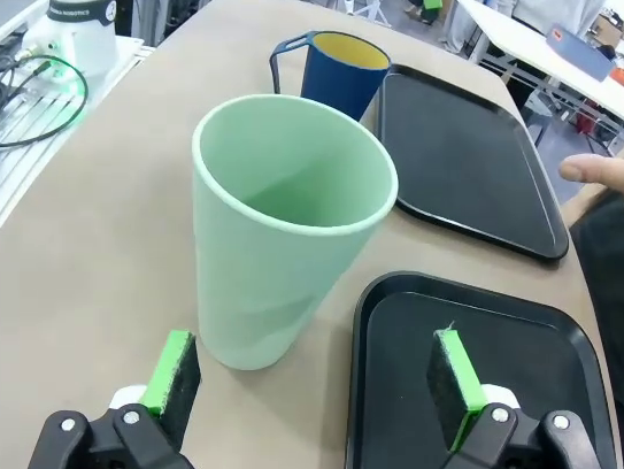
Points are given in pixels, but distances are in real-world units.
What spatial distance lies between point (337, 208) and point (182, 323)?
5.44 inches

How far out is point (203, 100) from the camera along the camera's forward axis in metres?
0.446

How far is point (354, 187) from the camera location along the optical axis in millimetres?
206

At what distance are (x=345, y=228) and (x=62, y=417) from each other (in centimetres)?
10.8

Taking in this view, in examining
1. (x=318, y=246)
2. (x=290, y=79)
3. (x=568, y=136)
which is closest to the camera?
(x=318, y=246)

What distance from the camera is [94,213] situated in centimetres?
31.1

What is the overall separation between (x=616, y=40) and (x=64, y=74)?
432.1cm

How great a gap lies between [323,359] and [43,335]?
19.9cm

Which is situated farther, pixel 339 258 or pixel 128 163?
pixel 128 163

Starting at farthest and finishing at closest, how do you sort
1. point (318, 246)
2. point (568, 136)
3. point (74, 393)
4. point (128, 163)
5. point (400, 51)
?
1. point (568, 136)
2. point (400, 51)
3. point (128, 163)
4. point (74, 393)
5. point (318, 246)

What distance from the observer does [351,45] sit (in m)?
0.389

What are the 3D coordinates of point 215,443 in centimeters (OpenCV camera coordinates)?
(-5.9, 12.7, 22.8)

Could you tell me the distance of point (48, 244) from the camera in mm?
280

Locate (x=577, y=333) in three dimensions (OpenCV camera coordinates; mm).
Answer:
(269, 99, 352)

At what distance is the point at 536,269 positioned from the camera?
0.413m

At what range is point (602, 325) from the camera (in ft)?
1.304

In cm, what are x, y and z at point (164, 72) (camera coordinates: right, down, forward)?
(-18.2, -20.0, 46.6)

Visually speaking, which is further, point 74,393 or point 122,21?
point 122,21

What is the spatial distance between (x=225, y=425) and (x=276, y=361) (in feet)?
0.186

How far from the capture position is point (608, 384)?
333 mm

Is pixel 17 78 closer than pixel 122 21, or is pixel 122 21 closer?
pixel 17 78

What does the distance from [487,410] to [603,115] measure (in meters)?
1.905

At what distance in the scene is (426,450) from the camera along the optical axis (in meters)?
0.254
